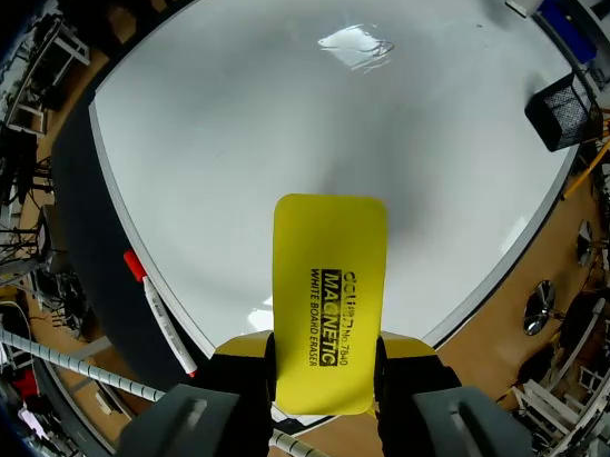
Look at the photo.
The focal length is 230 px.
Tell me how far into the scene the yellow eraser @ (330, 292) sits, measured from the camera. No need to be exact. Around 4 in.
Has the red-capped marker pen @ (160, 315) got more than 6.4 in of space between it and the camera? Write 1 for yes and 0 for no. 1
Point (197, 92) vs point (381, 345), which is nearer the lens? Point (381, 345).
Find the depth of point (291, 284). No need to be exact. Around 4 in.
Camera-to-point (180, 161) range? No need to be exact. Around 8 in.
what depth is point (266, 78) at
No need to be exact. Around 8 in.
